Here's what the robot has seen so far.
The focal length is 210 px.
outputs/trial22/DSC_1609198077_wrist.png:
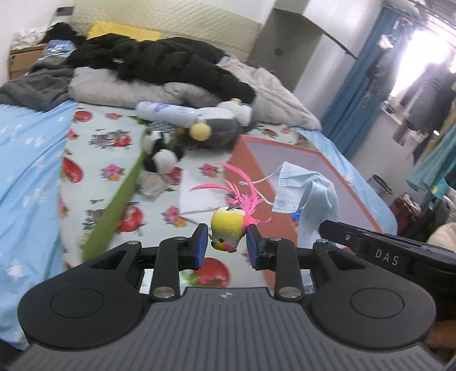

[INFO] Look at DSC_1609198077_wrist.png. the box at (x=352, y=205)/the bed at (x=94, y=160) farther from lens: The box
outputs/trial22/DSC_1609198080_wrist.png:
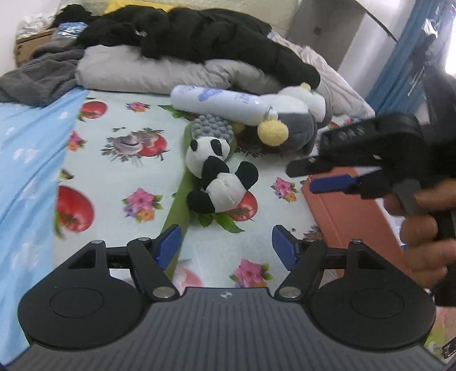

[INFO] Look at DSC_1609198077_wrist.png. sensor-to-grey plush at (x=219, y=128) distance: 57 centimeters
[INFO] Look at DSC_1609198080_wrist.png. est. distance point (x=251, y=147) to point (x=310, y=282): 40 centimeters
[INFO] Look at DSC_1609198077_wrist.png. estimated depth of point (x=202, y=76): 72 centimeters
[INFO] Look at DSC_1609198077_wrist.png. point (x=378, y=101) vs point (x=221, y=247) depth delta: 171 centimeters
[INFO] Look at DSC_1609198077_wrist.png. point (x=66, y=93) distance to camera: 55 centimeters
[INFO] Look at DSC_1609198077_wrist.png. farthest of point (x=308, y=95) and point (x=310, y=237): Point (x=308, y=95)
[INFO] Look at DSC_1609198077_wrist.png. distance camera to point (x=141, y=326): 4 centimeters
